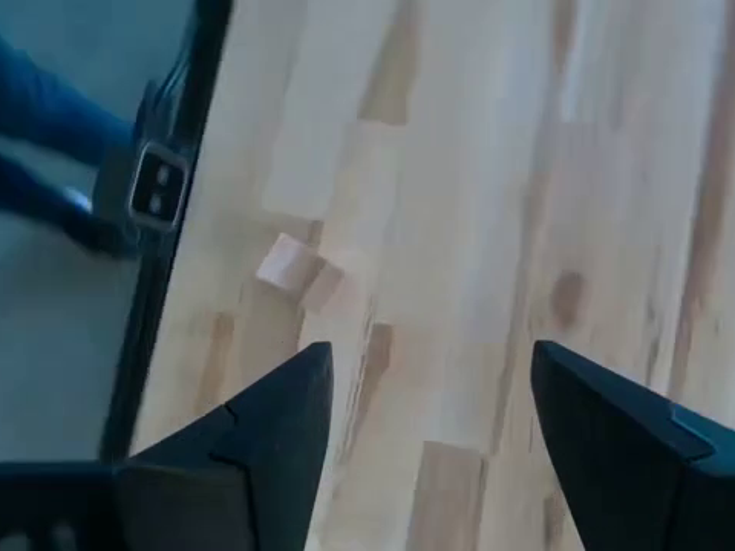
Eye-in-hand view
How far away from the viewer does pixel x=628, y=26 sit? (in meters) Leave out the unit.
0.302
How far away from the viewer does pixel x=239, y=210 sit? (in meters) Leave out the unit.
0.329
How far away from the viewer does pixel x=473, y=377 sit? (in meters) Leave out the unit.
0.296
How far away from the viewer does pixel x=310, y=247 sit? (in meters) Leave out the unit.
0.315
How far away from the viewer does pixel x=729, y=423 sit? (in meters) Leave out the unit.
0.272
